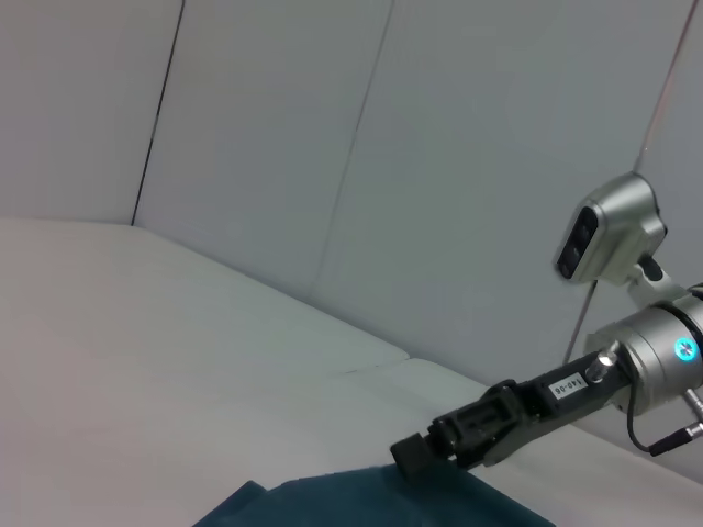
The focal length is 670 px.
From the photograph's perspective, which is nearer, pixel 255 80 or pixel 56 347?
pixel 56 347

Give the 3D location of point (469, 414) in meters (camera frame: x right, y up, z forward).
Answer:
(0.086, -0.100, 0.460)

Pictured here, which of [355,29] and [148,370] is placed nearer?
[148,370]

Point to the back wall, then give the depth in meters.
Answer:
(328, 144), 1.006 meters

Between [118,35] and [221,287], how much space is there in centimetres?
43.3

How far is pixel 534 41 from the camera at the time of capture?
85.3 cm

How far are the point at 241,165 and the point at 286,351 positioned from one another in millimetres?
425

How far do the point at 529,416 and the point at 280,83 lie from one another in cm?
73.7

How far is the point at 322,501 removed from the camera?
0.45 metres

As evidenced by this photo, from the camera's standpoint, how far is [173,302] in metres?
0.83

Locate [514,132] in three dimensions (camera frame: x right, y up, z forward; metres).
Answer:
(0.219, 0.176, 0.868)

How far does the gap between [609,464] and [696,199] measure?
1.035ft

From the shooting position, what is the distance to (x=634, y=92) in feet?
2.61

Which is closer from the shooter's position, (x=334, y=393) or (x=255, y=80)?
(x=334, y=393)

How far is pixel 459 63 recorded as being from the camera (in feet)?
2.96

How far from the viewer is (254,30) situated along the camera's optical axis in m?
1.07

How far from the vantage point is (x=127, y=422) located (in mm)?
501

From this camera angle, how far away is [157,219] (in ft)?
3.86
